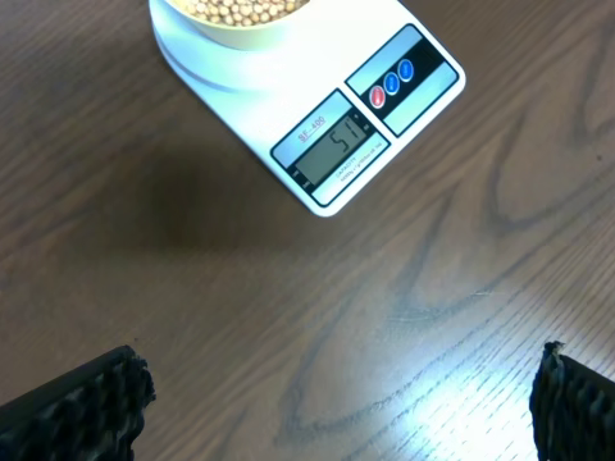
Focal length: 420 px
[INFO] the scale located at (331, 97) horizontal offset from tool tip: Left 9 mm.
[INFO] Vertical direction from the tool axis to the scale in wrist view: Up.
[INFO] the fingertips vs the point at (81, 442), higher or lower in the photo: Higher.
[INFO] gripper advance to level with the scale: 233 mm.
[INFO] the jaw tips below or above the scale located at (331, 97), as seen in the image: Below.
